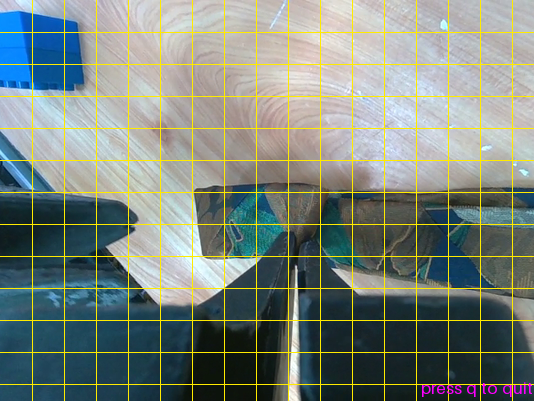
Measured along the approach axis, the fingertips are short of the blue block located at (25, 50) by 11.7 cm.
